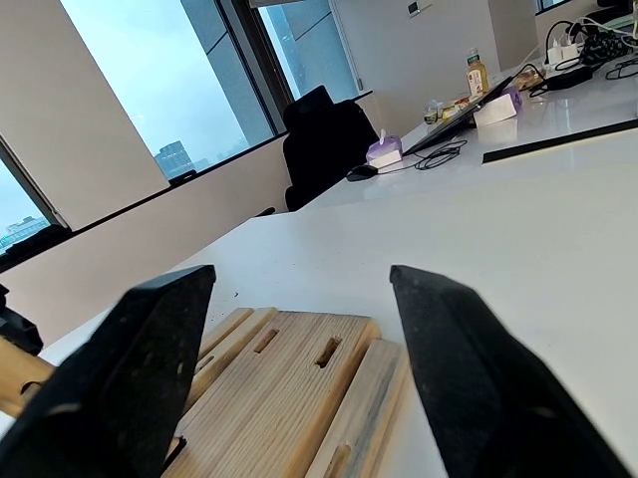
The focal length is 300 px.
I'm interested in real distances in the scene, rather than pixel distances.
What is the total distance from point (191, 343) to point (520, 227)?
0.39 metres

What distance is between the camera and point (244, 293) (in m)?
0.52

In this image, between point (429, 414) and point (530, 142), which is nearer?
point (429, 414)

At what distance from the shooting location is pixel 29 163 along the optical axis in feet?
3.61

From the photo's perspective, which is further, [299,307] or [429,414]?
[299,307]

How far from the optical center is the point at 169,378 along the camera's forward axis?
2.88 inches

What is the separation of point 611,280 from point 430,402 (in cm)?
26.0

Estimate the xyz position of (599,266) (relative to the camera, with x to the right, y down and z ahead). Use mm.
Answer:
(243, 9, 253)

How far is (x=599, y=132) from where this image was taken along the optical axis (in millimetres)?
485

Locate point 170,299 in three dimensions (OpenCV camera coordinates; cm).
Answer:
(-3.4, 1.1, 7.5)

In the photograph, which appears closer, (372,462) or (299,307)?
(372,462)

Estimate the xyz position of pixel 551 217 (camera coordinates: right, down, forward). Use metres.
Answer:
(0.274, -0.043, 0.343)

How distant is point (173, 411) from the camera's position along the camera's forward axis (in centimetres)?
7.6

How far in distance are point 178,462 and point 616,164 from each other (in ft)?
1.90

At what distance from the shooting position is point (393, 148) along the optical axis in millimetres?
880

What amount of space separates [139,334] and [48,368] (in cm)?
20.9

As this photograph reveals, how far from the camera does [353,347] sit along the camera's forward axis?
0.865ft

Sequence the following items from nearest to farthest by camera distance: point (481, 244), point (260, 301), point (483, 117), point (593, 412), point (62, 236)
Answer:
point (593, 412)
point (481, 244)
point (260, 301)
point (483, 117)
point (62, 236)

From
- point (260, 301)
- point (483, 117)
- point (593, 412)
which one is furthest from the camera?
point (483, 117)

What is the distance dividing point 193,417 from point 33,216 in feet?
4.62

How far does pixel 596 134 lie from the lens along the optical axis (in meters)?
0.48

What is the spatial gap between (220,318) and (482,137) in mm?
730

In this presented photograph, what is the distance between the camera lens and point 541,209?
36.4 centimetres
